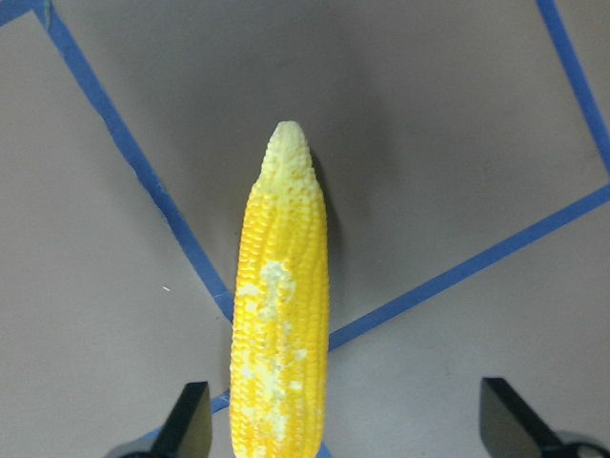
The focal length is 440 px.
### How far must I translate sideways so my jaws align with the corn in cm?
left: 2.5

### The corn — how far ahead of the fingertips along the approach axis in cm?
5.5

### up or down in the picture so the gripper points at the corn
up

